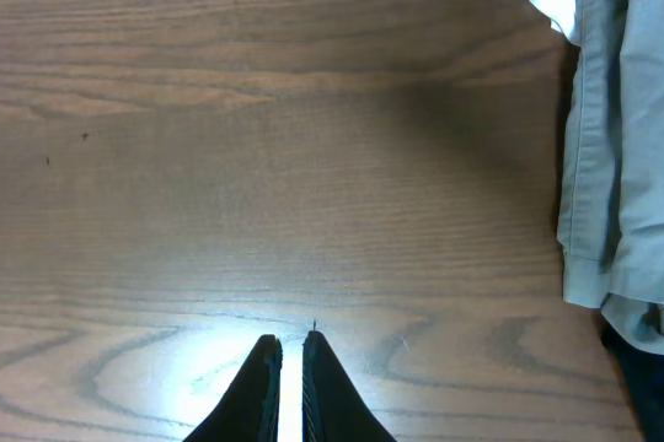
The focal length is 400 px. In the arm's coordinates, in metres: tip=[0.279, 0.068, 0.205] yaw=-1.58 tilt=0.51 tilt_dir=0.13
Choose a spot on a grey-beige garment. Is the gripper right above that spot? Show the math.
Grey-beige garment: pixel (624, 204)
Where the gripper would land: (315, 286)
Gap right in the image: about 0.199 m
Gap up in the image: about 0.058 m
Image right, in the arm's axes = (cos(yaw), sin(yaw)) = (cos(-1.58), sin(-1.58)) = (-0.009, -1.000)
Image up, in the arm's axes = (-sin(yaw), cos(yaw)) = (1.000, -0.009)
Move = gap right * image right + gap up * image up = 0.199 * (-0.009, -1.000) + 0.058 * (1.000, -0.009) = (0.056, -0.200) m
Target = tip + move = (0.279, 0.068) + (0.056, -0.200) = (0.335, -0.132) m
Distance to move = sqrt(0.056^2 + (-0.200)^2) = 0.208 m
Lined up (within 0.02 m)? 0.208 >= 0.02, so no
